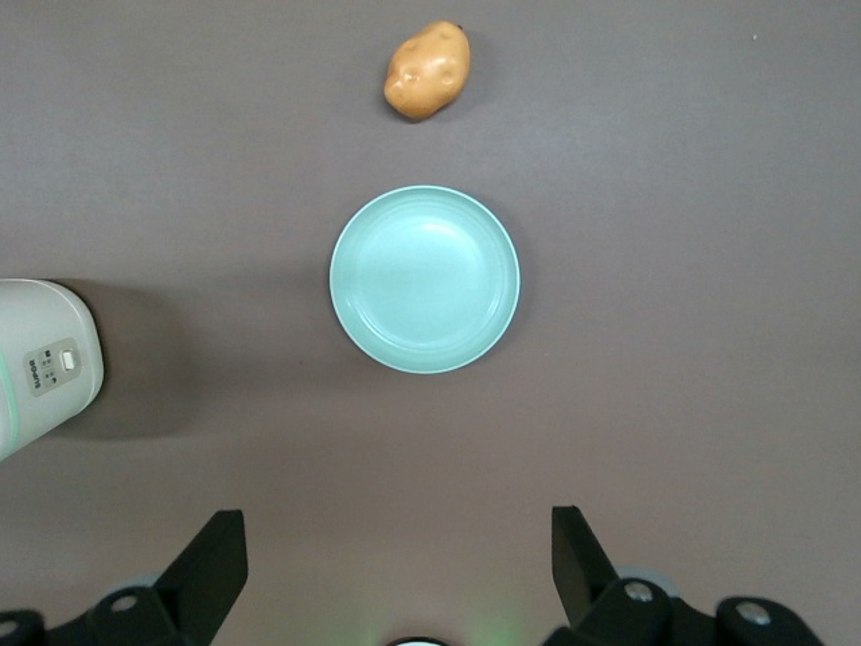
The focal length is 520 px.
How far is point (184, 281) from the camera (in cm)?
57.3
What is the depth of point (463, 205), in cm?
53.3
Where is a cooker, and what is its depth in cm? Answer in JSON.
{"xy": [42, 377], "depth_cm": 48.5}
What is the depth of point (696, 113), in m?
0.53
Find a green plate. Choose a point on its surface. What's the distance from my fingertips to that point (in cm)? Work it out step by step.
Where the fingertips would meet: at (404, 502), depth ≈ 15.5 cm
Green plate: at (423, 279), depth ≈ 55.8 cm
Forward = object depth − fingertip depth = 55.8 − 15.5 = 40.3 cm
Right of the fingertips ≈ -0.5 cm
Down from the fingertips ≈ -10.1 cm
Straight-line distance = √(forward² + right² + down²) = √(40.3² + (-0.5)² + (-10.1)²) = 41.5 cm
